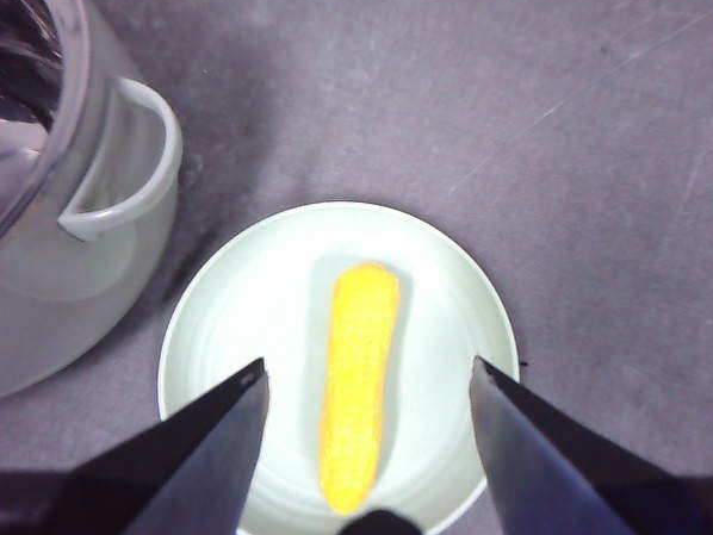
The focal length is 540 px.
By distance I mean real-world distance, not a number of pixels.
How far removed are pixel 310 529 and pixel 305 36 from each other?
1.103 ft

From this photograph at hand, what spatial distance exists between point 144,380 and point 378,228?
0.169 metres

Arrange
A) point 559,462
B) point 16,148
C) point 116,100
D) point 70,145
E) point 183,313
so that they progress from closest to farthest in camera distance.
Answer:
point 559,462 < point 70,145 < point 116,100 < point 183,313 < point 16,148

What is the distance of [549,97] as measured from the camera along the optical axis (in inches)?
15.31

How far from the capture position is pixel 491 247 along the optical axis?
0.353 metres

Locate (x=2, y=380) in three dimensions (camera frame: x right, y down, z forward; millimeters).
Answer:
(-175, 56, 272)

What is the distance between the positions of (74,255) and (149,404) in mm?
116

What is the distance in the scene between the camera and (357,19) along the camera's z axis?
411 millimetres

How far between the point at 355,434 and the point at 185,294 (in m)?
0.127

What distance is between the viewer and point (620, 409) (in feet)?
1.051

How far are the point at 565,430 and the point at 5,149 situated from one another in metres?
0.399

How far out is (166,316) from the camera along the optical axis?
340mm

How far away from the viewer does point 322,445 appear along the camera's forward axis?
285 mm

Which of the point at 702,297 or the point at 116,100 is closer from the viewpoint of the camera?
the point at 116,100

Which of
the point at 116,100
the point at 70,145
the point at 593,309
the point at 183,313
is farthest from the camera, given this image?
the point at 593,309

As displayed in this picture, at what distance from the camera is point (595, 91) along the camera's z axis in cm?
39.0

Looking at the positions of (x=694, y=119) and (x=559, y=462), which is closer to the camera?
(x=559, y=462)

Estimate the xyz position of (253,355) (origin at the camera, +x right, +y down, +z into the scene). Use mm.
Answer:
(-62, 53, 327)

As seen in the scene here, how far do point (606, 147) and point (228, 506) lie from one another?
362mm

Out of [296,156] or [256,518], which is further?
[296,156]

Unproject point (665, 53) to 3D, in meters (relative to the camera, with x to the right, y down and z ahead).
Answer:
(0.233, -0.162, 0.400)

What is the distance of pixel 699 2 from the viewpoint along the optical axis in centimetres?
41.5

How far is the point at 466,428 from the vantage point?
1.027 ft
